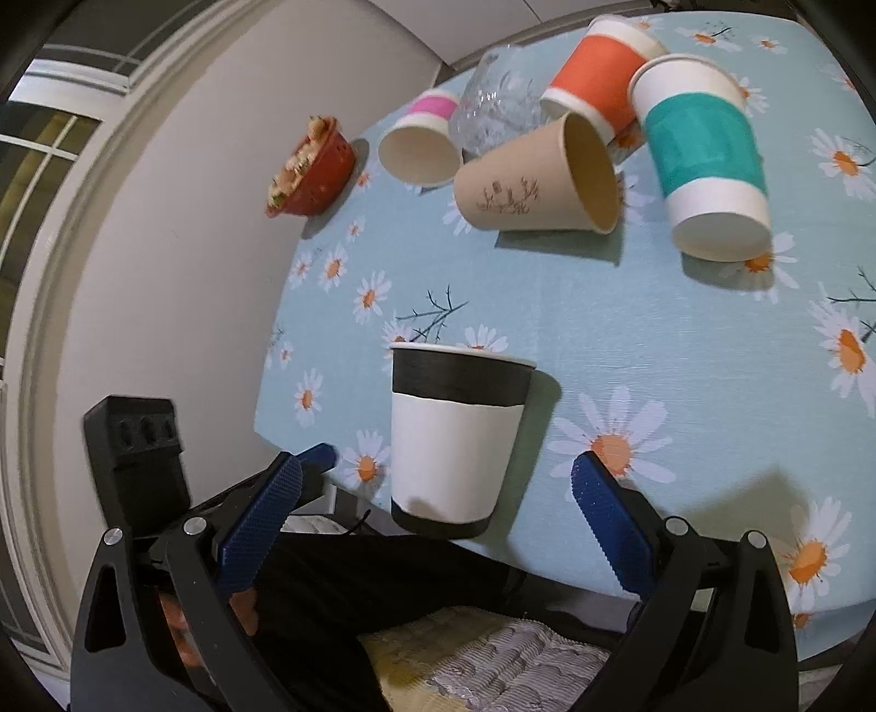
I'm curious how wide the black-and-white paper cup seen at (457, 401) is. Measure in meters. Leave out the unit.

0.061

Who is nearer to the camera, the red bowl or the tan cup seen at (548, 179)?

tan cup

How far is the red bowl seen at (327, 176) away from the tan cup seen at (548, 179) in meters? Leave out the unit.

0.375

